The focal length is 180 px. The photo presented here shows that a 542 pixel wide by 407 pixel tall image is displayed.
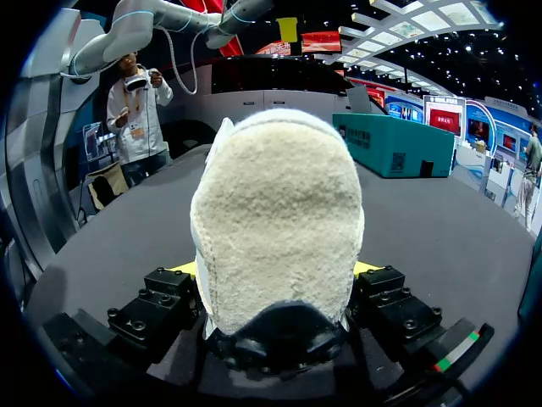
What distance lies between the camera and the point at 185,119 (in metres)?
2.25

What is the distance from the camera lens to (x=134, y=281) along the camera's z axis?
0.12 m

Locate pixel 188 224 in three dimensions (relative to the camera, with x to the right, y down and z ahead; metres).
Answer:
(-0.112, 0.038, 0.218)

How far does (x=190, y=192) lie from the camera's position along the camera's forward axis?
31.4 cm

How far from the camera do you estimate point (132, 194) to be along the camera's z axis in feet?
1.05

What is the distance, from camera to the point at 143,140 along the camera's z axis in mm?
917

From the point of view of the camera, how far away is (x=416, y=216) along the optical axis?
20.4 cm

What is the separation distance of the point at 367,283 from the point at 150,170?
132.6cm

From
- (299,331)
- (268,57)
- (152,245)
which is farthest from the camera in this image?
(268,57)

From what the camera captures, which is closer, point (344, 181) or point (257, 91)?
point (344, 181)

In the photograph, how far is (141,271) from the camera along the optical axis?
13.4 cm

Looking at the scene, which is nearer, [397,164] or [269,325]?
[269,325]

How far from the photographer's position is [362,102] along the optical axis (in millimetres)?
676

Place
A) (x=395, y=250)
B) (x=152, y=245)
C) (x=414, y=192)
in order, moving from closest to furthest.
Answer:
(x=395, y=250) < (x=152, y=245) < (x=414, y=192)

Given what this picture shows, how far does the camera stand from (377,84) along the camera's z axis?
4.57m

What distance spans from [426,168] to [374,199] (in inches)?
10.23

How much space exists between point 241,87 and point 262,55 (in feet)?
1.95

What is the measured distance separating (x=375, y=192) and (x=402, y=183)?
111 millimetres

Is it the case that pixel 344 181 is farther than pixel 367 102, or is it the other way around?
pixel 367 102

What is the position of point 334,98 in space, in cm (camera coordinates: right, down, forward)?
(91.0, -142.1, 224.7)

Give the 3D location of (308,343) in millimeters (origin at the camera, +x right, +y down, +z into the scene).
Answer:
(13, 52, 46)

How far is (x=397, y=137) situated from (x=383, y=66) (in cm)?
700.0

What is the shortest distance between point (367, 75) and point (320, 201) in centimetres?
684.9
